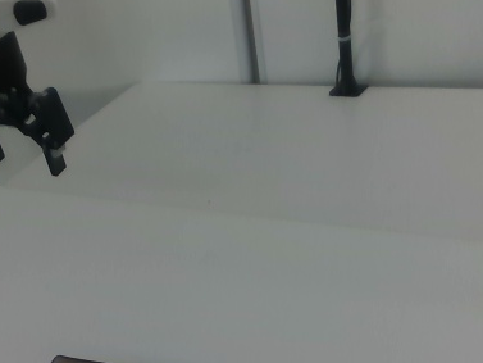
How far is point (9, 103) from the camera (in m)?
0.840
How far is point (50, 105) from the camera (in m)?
0.826
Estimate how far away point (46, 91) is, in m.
0.825
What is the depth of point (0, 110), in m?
0.842
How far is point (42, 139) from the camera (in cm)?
85.2
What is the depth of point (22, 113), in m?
0.843
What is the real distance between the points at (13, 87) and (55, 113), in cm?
5.1
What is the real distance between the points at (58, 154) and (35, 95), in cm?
7.5
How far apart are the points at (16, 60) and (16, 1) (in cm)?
6.6
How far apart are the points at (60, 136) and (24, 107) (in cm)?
4.9
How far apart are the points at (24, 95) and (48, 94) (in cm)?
3.0
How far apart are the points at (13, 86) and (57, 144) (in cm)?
7.6
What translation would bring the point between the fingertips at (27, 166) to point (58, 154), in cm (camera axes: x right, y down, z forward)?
4.3, -0.8, -4.4
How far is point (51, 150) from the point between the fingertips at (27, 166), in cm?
6.3
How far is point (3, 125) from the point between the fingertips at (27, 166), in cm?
6.4
